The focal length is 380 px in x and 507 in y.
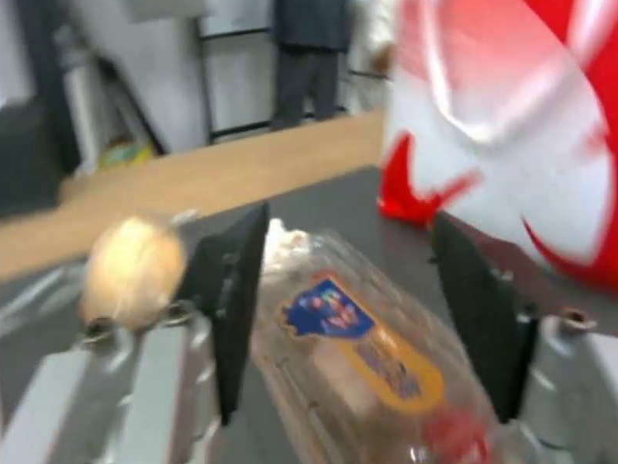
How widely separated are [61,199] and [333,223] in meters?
0.381

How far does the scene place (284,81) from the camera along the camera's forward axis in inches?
83.13

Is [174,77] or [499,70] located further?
[174,77]

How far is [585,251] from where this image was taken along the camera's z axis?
0.286m

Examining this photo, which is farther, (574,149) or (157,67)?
(157,67)

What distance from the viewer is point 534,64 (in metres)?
0.252

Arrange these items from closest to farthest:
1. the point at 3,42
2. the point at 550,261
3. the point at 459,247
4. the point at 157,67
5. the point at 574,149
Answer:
the point at 459,247
the point at 574,149
the point at 550,261
the point at 3,42
the point at 157,67

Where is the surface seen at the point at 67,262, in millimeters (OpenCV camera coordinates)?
(-249, 24, 390)

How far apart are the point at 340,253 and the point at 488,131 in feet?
0.509

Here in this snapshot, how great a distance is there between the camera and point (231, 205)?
1.582 ft

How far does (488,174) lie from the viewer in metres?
0.309

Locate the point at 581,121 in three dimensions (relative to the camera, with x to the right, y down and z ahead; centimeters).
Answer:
(18.7, -5.7, 25.1)

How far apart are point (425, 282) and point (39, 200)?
1.594 feet

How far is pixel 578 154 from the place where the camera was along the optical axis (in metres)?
0.260

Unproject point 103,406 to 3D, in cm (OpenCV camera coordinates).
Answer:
(-4.0, 2.5, 7.3)

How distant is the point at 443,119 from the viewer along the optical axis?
322mm

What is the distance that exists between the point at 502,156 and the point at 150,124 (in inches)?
89.33

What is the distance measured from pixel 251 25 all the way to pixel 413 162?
2.837 meters

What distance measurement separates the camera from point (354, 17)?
2.167 metres

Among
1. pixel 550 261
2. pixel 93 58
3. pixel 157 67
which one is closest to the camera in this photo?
pixel 550 261

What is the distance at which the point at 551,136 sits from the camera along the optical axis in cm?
26.5

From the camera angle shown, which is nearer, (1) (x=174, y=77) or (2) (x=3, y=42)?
(2) (x=3, y=42)

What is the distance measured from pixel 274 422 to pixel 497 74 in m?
0.239
